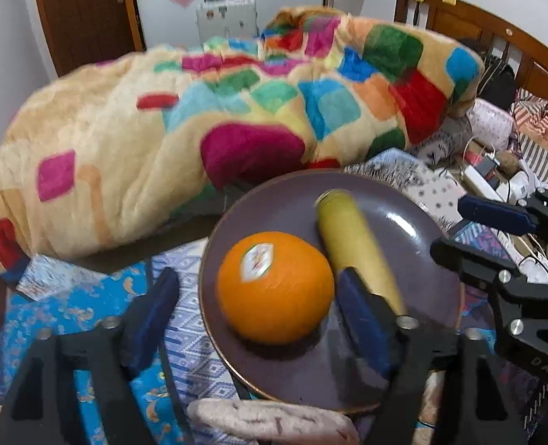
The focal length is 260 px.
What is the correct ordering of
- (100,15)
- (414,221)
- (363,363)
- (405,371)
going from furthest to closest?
1. (100,15)
2. (414,221)
3. (363,363)
4. (405,371)

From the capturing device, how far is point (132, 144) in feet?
1.104

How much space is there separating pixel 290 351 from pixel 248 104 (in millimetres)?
389

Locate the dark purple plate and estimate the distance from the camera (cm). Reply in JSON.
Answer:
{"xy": [421, 222], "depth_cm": 19.2}

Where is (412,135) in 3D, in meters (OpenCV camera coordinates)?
(0.292, -0.175, 0.452)

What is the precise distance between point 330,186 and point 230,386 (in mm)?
179

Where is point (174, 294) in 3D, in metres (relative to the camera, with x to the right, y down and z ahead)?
(-0.041, 0.030, 0.097)

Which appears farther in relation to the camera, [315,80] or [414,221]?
[315,80]

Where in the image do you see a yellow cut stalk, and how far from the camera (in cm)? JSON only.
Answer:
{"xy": [355, 243], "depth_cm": 15.3}

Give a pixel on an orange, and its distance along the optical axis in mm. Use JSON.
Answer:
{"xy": [274, 285], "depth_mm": 113}

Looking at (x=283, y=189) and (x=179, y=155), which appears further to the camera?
(x=179, y=155)

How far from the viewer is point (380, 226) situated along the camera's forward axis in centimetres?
20.2

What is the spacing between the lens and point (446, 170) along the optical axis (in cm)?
53.7

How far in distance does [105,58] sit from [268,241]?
254.7 centimetres

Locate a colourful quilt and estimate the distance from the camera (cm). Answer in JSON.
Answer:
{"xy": [217, 102], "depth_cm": 36.8}

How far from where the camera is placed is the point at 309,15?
0.670 m

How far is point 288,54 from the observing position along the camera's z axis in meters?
0.733

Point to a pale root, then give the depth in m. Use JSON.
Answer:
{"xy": [271, 421], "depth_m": 0.092}

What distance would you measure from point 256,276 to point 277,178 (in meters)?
0.127

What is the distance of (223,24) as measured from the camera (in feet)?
3.701

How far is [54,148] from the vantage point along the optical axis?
1.037ft

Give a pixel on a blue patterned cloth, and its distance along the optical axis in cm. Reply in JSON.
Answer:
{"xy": [63, 309], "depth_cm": 15.8}

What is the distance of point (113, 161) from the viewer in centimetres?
32.1
